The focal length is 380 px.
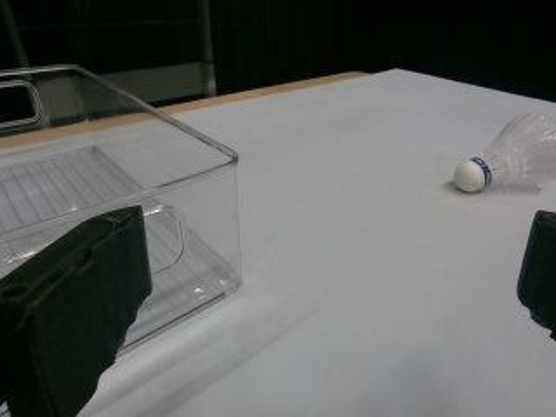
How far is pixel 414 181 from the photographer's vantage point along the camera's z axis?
12.79 inches

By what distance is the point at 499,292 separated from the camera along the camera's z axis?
0.209m

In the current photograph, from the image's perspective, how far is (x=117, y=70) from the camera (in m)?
1.626

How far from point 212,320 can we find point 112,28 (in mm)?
1691

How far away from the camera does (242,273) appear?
225mm

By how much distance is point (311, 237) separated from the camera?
25.3 centimetres

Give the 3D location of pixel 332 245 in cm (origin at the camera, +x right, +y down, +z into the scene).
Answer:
(3.6, 2.5, 24.6)

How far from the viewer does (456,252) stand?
0.786 ft

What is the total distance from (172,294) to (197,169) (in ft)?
0.219

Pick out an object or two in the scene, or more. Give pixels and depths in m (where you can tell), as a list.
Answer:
- bin (61, 209)
- shuttlecock (518, 157): 0.290 m

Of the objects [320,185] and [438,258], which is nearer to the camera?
[438,258]

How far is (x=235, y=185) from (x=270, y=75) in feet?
5.975

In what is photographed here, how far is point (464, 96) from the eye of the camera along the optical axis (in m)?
0.575

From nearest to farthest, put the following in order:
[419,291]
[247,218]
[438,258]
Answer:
[419,291] < [438,258] < [247,218]

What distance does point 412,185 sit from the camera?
12.61 inches

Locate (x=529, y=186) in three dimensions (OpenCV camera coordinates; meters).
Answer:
(0.221, -0.019, 0.318)

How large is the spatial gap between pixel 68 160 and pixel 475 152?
0.398 m

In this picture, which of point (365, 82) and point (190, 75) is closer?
point (365, 82)
